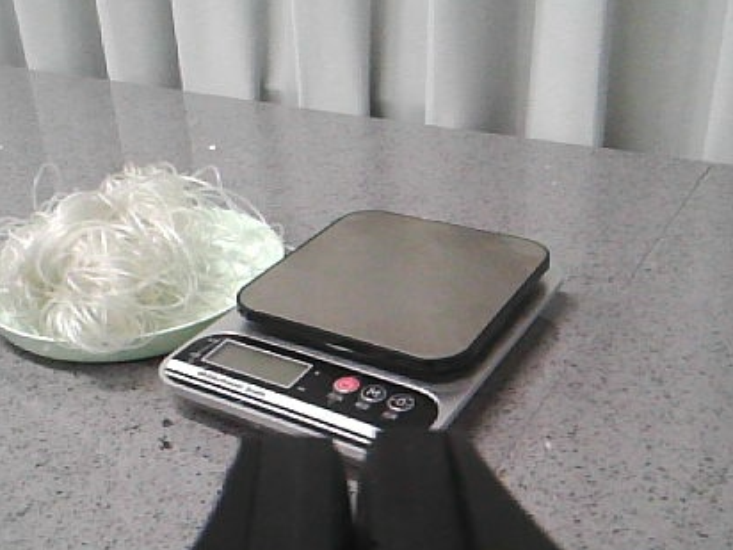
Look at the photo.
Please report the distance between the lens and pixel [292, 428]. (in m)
0.390 meters, roughly.
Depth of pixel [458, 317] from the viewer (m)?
About 0.440 meters.
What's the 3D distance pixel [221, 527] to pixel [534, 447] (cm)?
Best guess: 33.3 centimeters.
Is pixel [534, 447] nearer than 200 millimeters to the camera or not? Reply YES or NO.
NO
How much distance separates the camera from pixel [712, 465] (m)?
It's 0.393 meters away.
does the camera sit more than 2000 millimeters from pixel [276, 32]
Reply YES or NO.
NO
